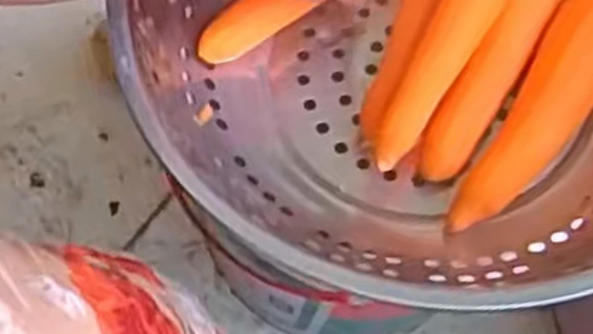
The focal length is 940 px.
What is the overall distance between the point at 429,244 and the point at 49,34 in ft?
1.534

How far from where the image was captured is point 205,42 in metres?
0.534

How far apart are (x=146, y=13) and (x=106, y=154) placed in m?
0.319

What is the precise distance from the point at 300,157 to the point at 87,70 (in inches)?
13.64

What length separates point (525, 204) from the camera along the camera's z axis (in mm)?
522

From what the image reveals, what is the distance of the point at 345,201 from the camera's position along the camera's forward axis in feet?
1.719

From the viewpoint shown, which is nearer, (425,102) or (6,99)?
(425,102)

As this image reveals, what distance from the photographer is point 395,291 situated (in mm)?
409

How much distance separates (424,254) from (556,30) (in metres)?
0.149

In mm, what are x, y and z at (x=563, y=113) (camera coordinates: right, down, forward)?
(144, -29, 518)

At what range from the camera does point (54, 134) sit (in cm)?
80.4

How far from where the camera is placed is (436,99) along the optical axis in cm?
51.1

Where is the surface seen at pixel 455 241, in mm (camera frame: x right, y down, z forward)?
(84, 40, 505)

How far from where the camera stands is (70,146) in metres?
0.802

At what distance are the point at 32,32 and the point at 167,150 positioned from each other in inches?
17.21

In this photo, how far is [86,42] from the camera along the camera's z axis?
2.704 ft

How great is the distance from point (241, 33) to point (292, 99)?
52 mm

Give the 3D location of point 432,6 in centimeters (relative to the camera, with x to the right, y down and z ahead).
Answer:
(7.5, -8.9, 53.1)

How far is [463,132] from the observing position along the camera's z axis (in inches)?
20.51

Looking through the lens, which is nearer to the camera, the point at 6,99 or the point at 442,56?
the point at 442,56

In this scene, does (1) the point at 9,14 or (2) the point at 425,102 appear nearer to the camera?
(2) the point at 425,102
